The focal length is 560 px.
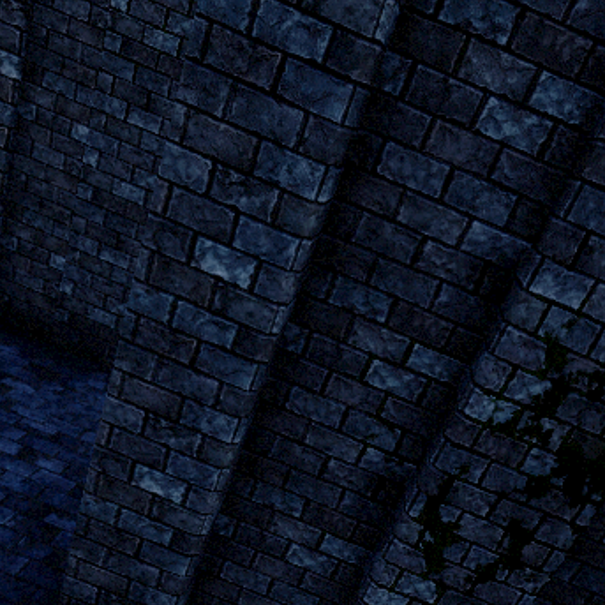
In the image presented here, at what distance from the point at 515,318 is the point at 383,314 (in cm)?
75

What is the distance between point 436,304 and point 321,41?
55.7 inches

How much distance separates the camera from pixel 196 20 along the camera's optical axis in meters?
2.76

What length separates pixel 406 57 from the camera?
2.86 metres

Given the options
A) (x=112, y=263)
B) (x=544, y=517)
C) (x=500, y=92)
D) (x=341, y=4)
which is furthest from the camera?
(x=112, y=263)

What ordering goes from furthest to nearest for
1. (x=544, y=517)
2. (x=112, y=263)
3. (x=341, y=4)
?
(x=112, y=263), (x=544, y=517), (x=341, y=4)

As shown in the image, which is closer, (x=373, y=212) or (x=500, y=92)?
(x=500, y=92)

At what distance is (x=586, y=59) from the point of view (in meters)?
2.68

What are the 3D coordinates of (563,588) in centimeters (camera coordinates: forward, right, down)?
(341, 174, 190)

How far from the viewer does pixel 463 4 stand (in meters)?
2.75

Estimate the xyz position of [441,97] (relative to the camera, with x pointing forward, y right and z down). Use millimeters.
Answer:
(2867, 704, -993)

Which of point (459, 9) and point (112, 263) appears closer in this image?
point (459, 9)

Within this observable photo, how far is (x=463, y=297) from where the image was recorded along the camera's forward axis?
309 centimetres

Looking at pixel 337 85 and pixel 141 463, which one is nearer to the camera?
pixel 337 85

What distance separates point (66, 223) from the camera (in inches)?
270

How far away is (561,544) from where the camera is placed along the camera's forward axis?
3.03 metres

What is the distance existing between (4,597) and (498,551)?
346 cm

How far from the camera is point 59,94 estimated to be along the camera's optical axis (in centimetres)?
648

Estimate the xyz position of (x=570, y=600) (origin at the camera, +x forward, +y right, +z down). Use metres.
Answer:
(3.42, 1.80, 2.00)

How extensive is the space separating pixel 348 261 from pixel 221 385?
1.00 metres

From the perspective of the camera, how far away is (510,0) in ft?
8.86

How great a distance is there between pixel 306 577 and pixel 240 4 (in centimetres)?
345

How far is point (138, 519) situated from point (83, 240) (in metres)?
4.11
